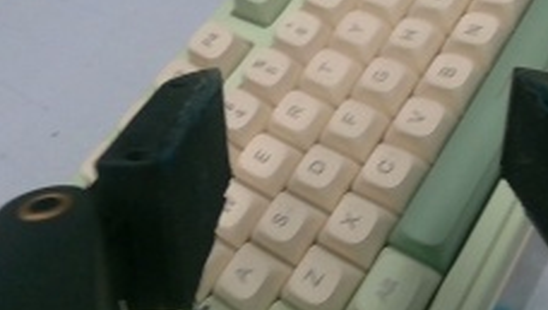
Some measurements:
- Can you tell how far the point at (x=181, y=253) is from the camera, in millimetres?
- 83 mm
- So how far away from us is the point at (x=34, y=205) in this picture, in millimetres?
- 79 mm
- ok so the point at (x=349, y=87) and the point at (x=39, y=150), which one is further away from the camera in this shot
- the point at (x=39, y=150)
- How far does the point at (x=34, y=205) sit from the keyboard near (x=395, y=34), in millimetres?
- 130 mm
- I want the one farther from the camera, the keyboard near (x=395, y=34) or the point at (x=20, y=279).
- the keyboard near (x=395, y=34)
